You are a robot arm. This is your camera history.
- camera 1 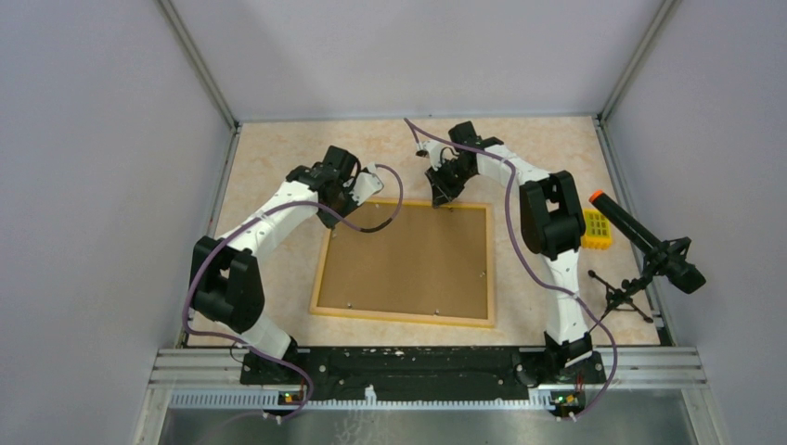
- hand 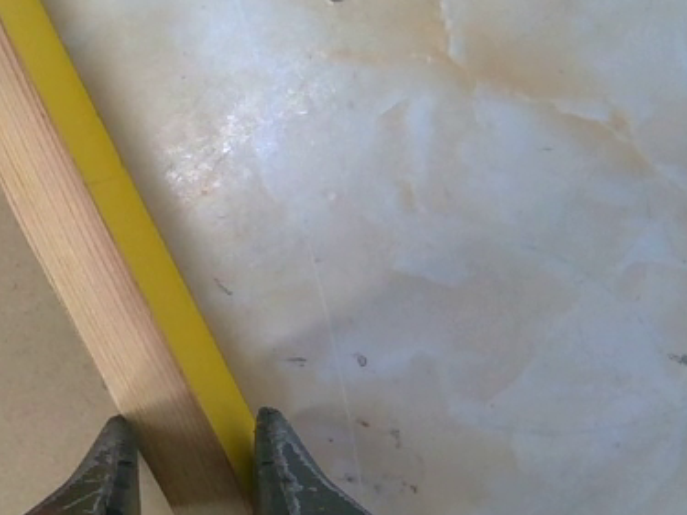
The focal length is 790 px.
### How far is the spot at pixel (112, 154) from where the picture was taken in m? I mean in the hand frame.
Roughly 0.144 m

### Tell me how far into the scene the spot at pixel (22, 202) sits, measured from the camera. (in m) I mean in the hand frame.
Roughly 0.138 m

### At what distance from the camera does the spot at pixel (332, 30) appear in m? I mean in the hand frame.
Roughly 0.139 m

